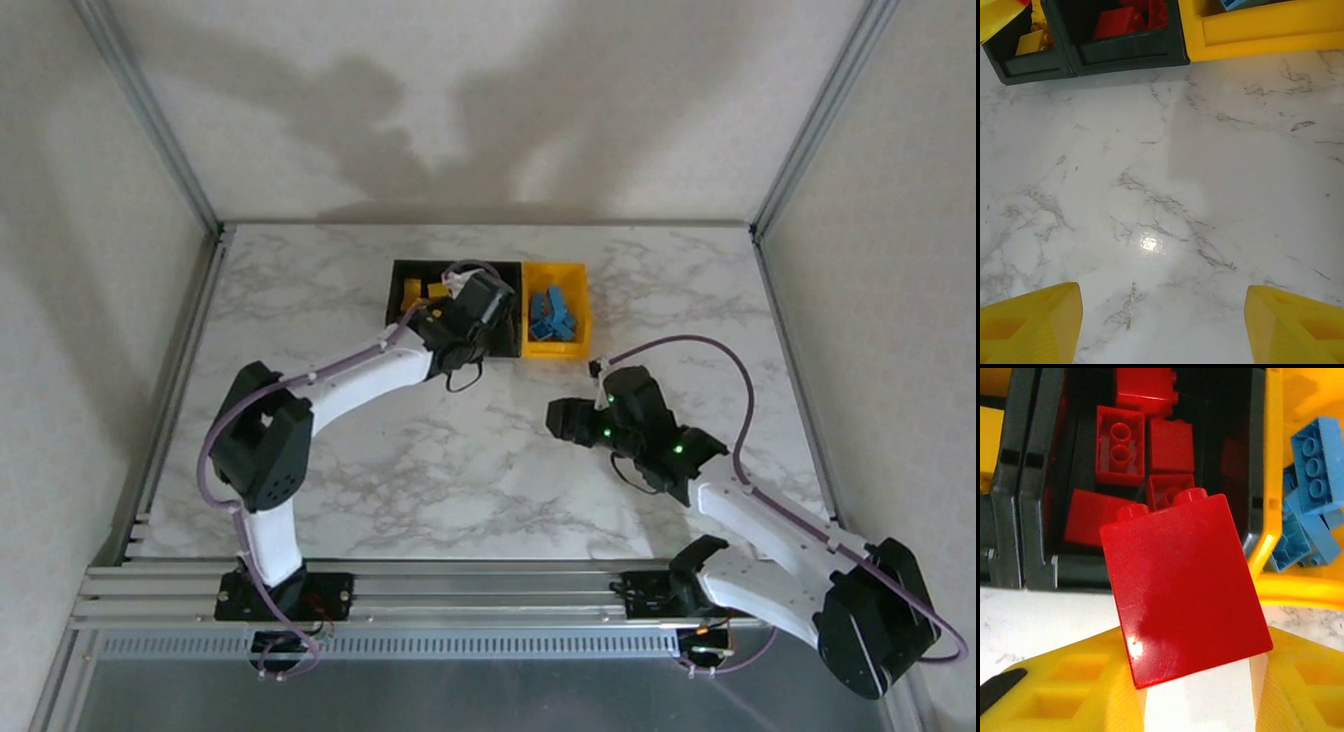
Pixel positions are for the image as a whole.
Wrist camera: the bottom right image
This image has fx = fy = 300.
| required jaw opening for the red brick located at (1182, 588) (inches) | 1.3 |
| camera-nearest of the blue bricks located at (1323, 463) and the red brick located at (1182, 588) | red brick |
